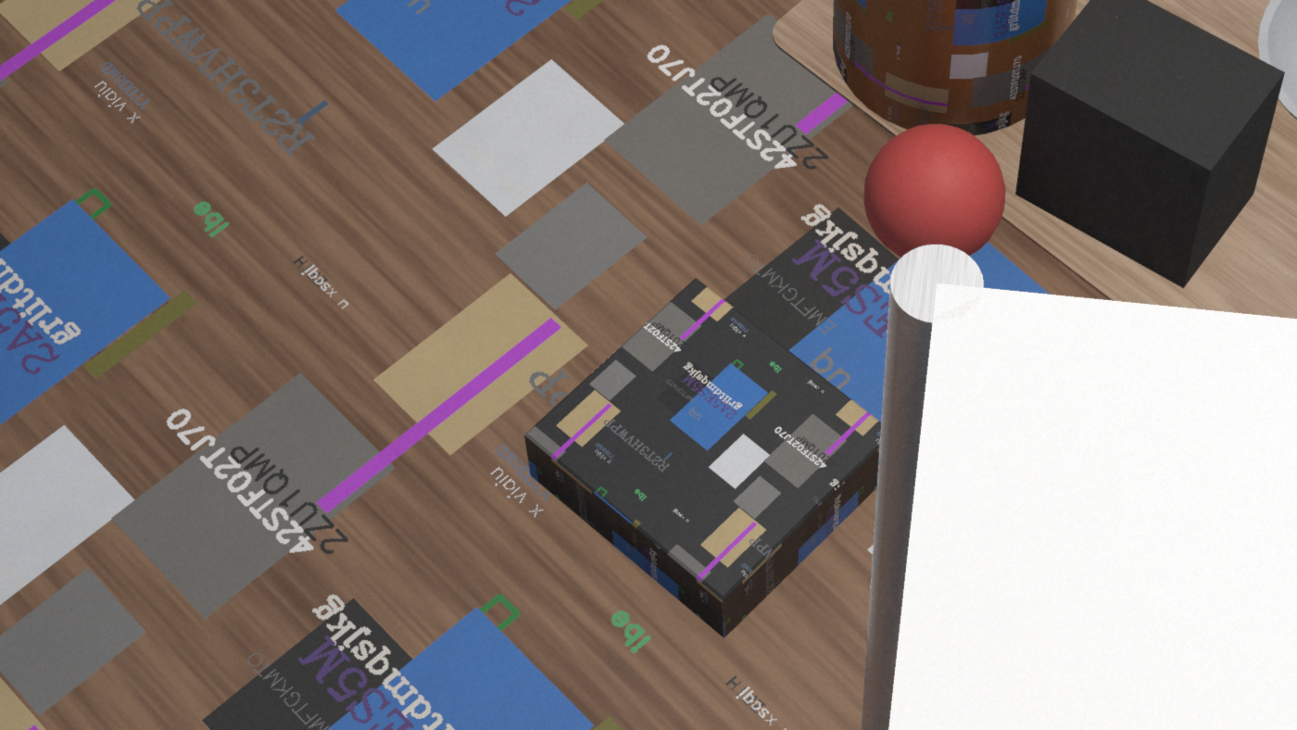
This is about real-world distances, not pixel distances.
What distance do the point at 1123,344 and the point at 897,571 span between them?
4.58 inches

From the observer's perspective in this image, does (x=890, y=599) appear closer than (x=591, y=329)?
Yes

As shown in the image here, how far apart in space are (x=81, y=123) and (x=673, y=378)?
234 mm

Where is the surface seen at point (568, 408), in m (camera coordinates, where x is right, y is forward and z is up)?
(-0.024, 0.878, -0.013)

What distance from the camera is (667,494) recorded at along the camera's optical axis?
86.2cm

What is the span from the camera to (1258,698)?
1.697 feet

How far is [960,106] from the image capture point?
933 millimetres

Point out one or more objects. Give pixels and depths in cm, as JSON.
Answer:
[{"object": "ball", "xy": [934, 191], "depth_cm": 89.5}]

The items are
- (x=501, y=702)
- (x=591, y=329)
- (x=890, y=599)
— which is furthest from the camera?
(x=591, y=329)

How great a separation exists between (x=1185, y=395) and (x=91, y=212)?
499 millimetres

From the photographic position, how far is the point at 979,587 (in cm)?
53.0

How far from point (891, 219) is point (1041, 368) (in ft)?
1.16

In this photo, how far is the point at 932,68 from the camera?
0.92 metres

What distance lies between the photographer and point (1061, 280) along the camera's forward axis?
36.51 inches

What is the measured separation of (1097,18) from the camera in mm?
895

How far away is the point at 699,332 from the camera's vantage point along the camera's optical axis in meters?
0.89

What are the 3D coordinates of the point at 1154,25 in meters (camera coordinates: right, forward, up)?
(0.156, 0.893, 0.105)
